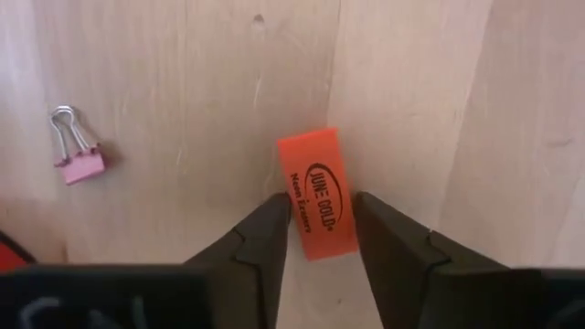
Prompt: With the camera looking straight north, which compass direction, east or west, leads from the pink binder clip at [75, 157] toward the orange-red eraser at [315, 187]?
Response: east

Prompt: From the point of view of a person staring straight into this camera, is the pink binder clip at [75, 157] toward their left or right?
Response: right

